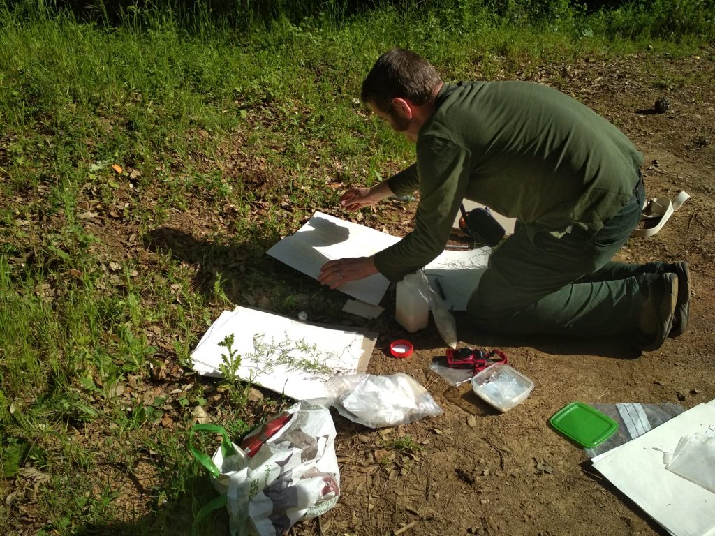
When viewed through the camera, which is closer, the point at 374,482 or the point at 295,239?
the point at 374,482

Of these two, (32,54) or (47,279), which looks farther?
(32,54)

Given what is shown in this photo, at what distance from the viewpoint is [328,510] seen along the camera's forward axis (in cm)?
225

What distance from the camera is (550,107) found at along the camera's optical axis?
2.46 metres

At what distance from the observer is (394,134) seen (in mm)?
4629

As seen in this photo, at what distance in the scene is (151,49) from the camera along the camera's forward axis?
4.79 m

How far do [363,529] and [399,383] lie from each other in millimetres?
671

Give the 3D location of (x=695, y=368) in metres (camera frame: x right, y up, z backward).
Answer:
(1.65, -0.49, -2.87)

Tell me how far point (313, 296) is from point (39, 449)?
1481mm

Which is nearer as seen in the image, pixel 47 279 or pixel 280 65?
pixel 47 279

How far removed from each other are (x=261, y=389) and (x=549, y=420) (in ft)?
4.26

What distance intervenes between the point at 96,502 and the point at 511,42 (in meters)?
5.90

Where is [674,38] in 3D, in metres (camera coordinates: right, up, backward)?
(3.78, 2.74, -7.01)

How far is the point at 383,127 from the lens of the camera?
4.71 metres

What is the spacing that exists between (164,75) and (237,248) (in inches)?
71.2

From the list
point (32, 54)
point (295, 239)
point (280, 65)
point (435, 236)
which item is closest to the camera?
point (435, 236)

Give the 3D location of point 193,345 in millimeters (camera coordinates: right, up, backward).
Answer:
(-812, -384, -2900)

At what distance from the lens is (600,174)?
97.3 inches

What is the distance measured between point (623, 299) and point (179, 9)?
474cm

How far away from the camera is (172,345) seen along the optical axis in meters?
2.89

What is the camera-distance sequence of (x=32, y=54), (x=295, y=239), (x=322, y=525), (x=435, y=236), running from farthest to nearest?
(x=32, y=54) > (x=295, y=239) > (x=435, y=236) > (x=322, y=525)

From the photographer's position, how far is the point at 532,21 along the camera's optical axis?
7016 millimetres

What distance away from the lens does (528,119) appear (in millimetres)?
2447
